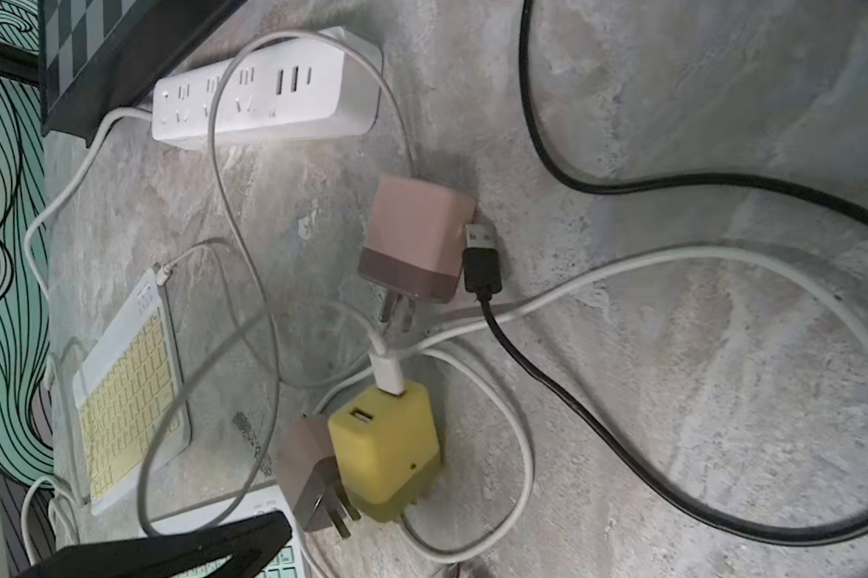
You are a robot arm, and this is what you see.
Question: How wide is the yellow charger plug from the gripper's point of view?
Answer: Roughly 45 mm.

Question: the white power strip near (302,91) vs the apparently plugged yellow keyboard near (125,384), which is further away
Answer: The apparently plugged yellow keyboard.

